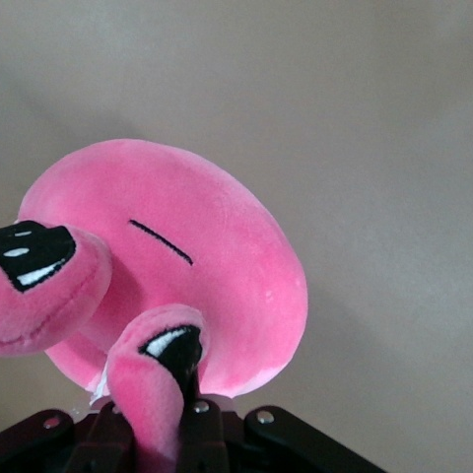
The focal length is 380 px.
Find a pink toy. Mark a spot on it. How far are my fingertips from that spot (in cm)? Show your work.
Where the fingertips would meet: pixel (168, 376), depth ~ 16.4 cm
Pink toy: pixel (142, 266), depth ~ 15.4 cm
Ahead = object depth - fingertip depth = 15.4 - 16.4 = -1.0 cm
Right of the fingertips ~ -1.0 cm
Down from the fingertips ~ -4.8 cm
Total distance = sqrt(ahead**2 + right**2 + down**2) = sqrt((-1.0)**2 + (-1.0)**2 + (-4.8)**2) = 5.0 cm
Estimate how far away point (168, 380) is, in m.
0.114
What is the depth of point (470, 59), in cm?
44.4
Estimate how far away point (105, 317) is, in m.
0.155
